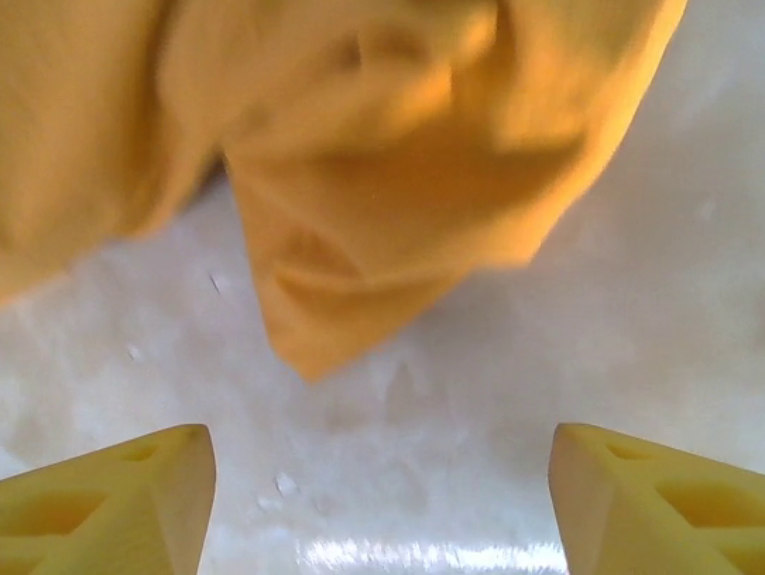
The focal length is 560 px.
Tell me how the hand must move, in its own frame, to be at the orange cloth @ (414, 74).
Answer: 0.007 m to the right, 0.054 m up and 0.047 m forward
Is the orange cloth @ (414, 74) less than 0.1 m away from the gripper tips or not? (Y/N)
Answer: Y
